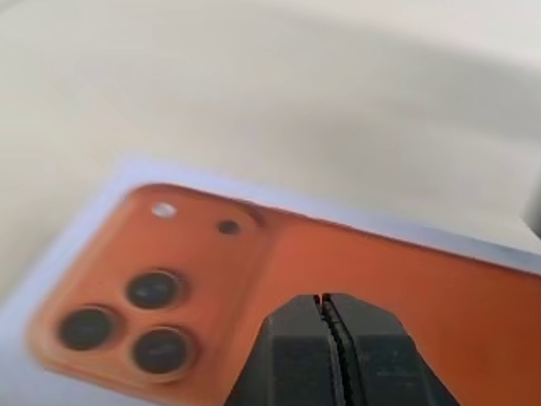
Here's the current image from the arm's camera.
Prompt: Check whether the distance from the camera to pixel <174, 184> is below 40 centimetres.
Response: Yes

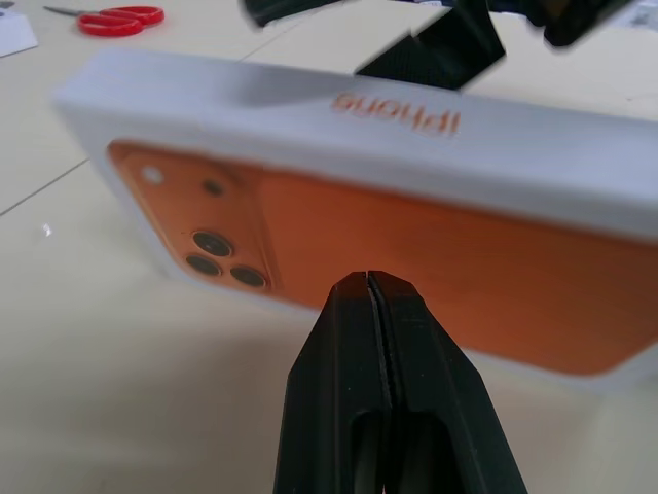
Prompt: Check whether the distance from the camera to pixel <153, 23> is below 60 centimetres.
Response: Yes

